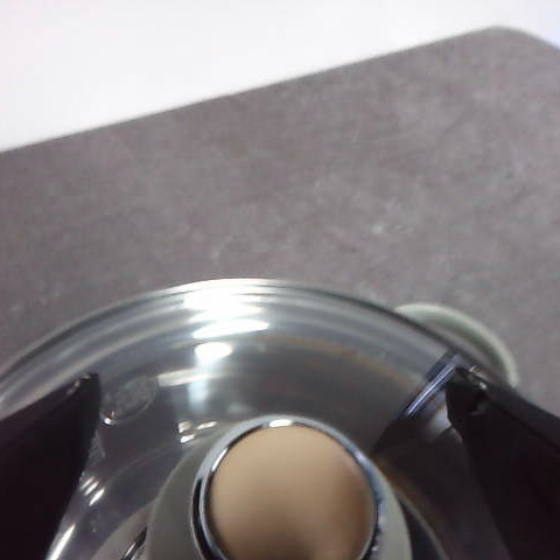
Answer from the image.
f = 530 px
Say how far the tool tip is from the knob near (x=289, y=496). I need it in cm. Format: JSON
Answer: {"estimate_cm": 3}
